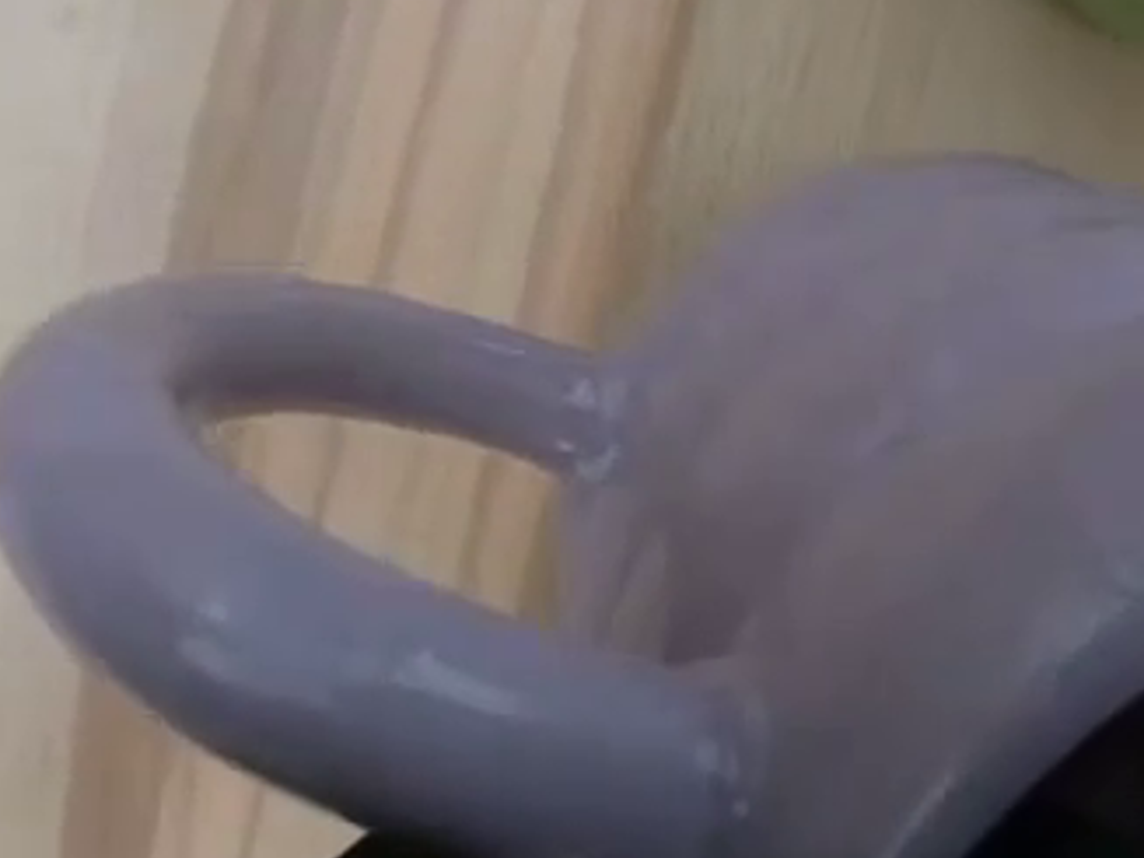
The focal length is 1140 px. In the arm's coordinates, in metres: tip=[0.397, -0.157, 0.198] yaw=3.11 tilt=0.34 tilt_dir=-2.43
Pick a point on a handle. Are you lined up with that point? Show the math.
Handle: pixel (495, 737)
Spot straight below the gripper: (451, 482)
Offset right in the image: about -0.025 m, after correcting for the viewing angle (in raw pixels, the point is right of the landing spot)
Offset up in the image: about 0.009 m, after correcting for the viewing angle (in raw pixels, the point is below the landing spot)
Image right, in the arm's axes = (cos(yaw), sin(yaw)) = (cos(3.11), sin(3.11)) = (-1.000, 0.032)
Image up, in the arm's axes = (-sin(yaw), cos(yaw)) = (-0.032, -1.000)
Move = offset right * image right + offset up * image up = -0.025 * (-1.000, 0.032) + 0.009 * (-0.032, -1.000) = (0.025, -0.010) m
Target = tip + move = (0.397, -0.157) + (0.025, -0.010) = (0.422, -0.167) m
Length of the move = sqrt(0.025^2 + (-0.010)^2) = 0.027 m
Lined up (within 0.02 m)? 0.027 >= 0.02, so no
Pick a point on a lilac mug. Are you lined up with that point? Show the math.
Lilac mug: pixel (1124, 509)
Spot straight below the gripper: (451, 482)
Offset right in the image: about 0.011 m
Offset up in the image: about 0.023 m, after correcting for the viewing angle (in raw pixels, the point is below the landing spot)
Image right, in the arm's axes = (cos(yaw), sin(yaw)) = (cos(3.11), sin(3.11)) = (-1.000, 0.032)
Image up, in the arm's axes = (-sin(yaw), cos(yaw)) = (-0.032, -1.000)
Move = offset right * image right + offset up * image up = 0.011 * (-1.000, 0.032) + 0.023 * (-0.032, -1.000) = (-0.012, -0.023) m
Target = tip + move = (0.397, -0.157) + (-0.012, -0.023) = (0.385, -0.180) m
Length of the move = sqrt((-0.012)^2 + (-0.023)^2) = 0.026 m
Lined up (within 0.02 m)? 0.026 >= 0.02, so no
